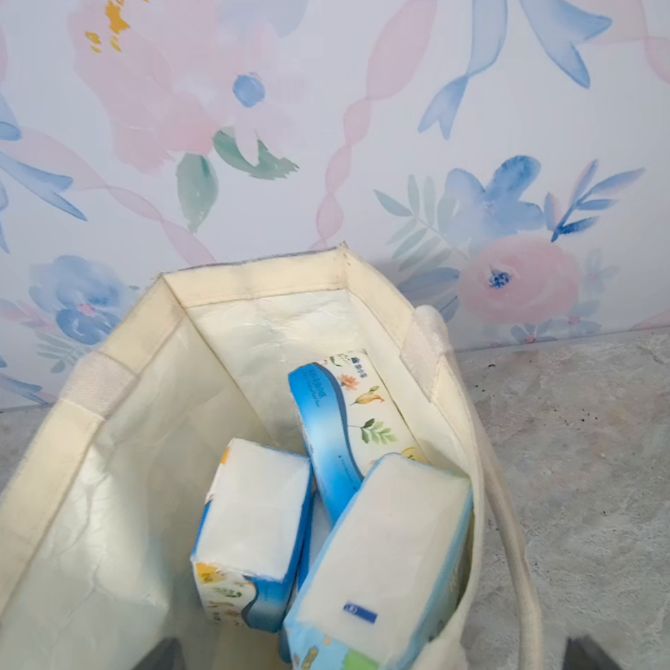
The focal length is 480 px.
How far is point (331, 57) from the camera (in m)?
0.439
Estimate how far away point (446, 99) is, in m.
0.455
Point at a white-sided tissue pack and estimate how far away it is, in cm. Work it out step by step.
Position in the image: (255, 519)
Edge pixels: (202, 522), (300, 547)
Size in the image = √((300 - 202)² + (547 - 522)²) = 101 px
True size ≈ 6.9 cm
Distance = focal length × true size / size in the image = 480 × 6.9 / 101 = 32.8 cm
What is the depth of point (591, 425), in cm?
53.0
